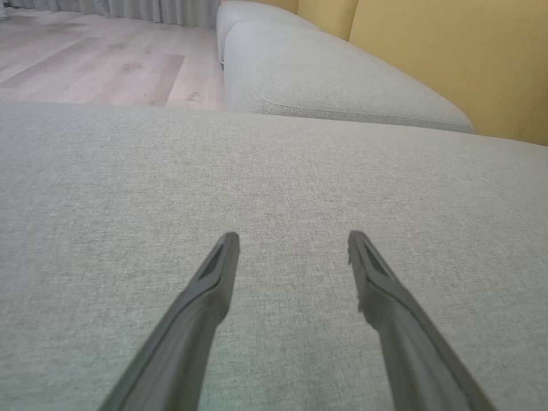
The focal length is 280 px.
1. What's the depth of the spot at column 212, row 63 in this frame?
1.945 meters
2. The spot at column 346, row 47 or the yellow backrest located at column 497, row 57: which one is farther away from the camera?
the spot at column 346, row 47
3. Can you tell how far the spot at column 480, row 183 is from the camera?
0.265 meters
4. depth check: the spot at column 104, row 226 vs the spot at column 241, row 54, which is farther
the spot at column 241, row 54
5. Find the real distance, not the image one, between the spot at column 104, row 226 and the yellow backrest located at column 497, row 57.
0.865 meters
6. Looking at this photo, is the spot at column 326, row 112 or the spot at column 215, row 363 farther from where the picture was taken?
the spot at column 326, row 112
